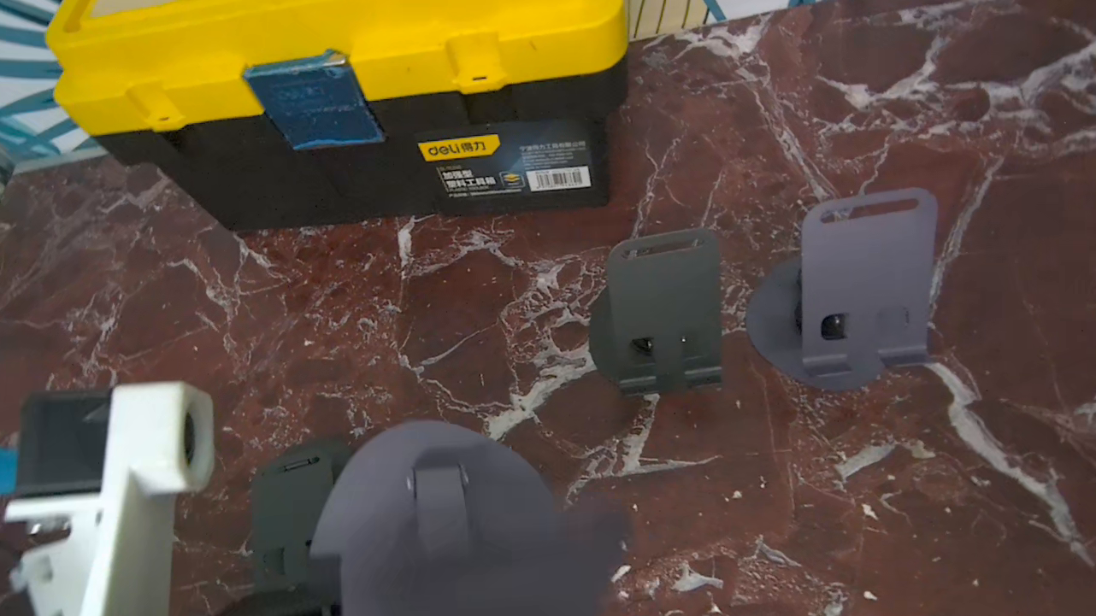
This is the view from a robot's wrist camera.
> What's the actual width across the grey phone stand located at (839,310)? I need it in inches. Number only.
3.8
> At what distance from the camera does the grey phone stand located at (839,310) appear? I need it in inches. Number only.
11.8
